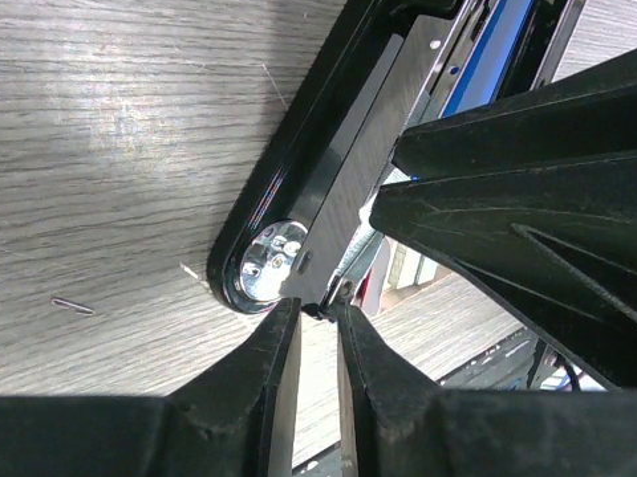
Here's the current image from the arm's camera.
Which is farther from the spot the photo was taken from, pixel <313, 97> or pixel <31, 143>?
pixel <313, 97>

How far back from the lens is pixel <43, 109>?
4.4 inches

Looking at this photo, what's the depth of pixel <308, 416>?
9.3 inches

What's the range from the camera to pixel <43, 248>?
4.9 inches

